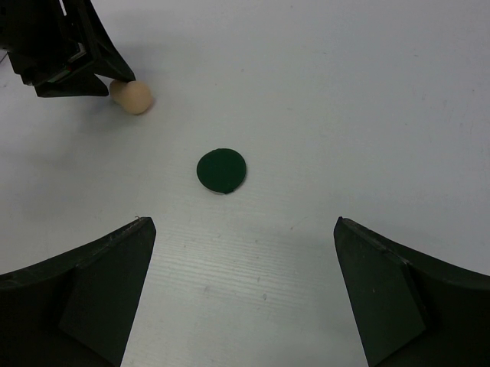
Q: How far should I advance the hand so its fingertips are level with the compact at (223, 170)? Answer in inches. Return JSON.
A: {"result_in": 5.3}
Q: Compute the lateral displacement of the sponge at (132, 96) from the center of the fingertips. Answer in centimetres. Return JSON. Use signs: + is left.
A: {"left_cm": 12.7}
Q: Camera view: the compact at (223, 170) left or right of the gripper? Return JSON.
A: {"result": "left"}
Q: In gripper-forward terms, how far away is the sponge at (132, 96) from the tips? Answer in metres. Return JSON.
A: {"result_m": 0.215}
